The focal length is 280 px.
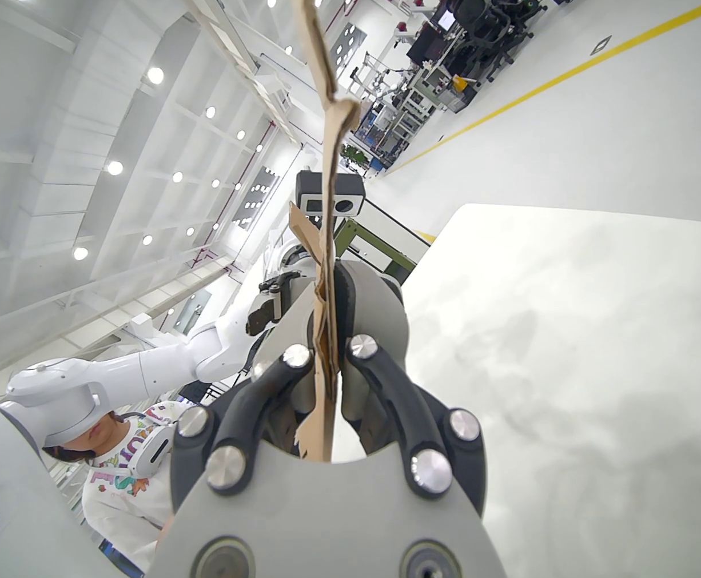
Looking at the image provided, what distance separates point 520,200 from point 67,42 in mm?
4274

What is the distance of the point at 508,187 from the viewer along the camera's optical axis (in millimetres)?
1344

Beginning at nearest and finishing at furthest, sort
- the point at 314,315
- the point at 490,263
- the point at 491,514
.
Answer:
the point at 314,315 → the point at 491,514 → the point at 490,263

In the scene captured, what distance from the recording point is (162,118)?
362.2 cm

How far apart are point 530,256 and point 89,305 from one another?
236.16 inches

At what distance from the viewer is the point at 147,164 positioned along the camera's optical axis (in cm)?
388.2

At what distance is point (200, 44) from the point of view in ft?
11.063

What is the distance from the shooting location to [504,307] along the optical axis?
335 mm

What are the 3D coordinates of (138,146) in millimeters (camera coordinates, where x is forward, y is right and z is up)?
(3634, -3140, 2108)

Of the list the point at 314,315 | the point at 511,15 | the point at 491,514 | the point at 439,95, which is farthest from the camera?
the point at 439,95

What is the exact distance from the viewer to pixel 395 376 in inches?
3.01

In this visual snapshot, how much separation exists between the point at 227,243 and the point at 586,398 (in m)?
6.598

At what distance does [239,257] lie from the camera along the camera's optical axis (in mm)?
5851

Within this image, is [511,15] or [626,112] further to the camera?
[511,15]

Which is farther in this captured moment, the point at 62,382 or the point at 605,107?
the point at 605,107

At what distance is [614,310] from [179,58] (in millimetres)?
5165

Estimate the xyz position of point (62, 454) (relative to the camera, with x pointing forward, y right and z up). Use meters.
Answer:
(0.632, -0.758, -0.442)

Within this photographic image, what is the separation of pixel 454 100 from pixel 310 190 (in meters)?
2.859

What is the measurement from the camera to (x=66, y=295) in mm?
3766

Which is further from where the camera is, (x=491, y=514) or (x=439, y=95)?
(x=439, y=95)

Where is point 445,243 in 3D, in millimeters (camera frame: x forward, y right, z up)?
(540, 189, 93)

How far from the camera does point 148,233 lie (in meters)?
4.637

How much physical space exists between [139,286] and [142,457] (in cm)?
556.0
